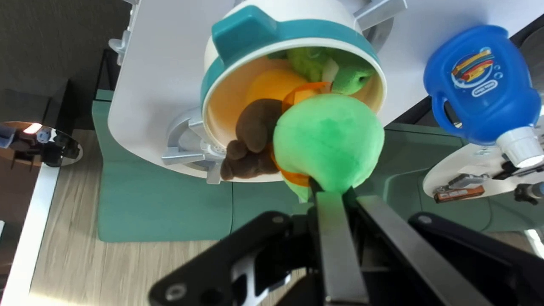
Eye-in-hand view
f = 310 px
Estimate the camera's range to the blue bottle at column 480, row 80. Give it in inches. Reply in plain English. Approximately 9.8 in.
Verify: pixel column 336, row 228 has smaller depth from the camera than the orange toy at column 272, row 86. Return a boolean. True
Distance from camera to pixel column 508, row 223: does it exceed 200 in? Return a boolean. False
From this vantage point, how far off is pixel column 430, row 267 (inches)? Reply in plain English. Depth: 3.4 in.
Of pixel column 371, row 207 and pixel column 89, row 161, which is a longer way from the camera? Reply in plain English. The more distant is pixel column 89, row 161.
